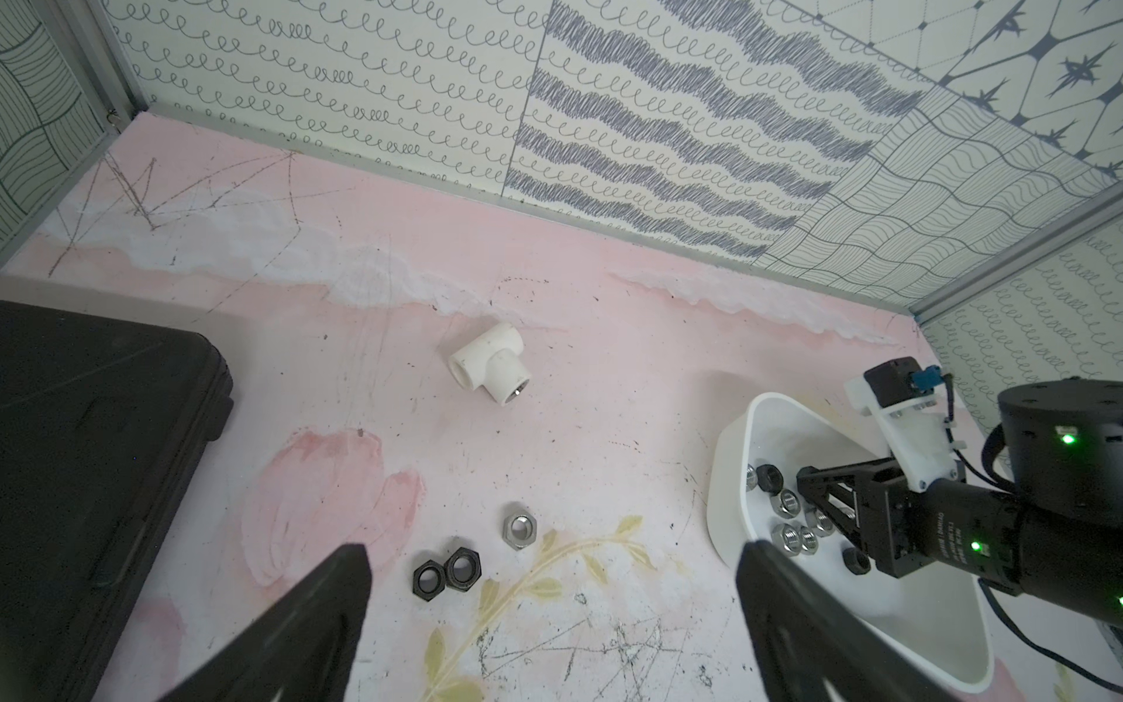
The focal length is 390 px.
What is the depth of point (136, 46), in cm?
37.2
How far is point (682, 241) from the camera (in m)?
0.578
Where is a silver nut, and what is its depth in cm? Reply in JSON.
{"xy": [520, 525], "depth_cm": 30.2}
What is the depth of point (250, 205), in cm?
36.6
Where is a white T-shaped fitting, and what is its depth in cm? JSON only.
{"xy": [485, 364], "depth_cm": 33.1}
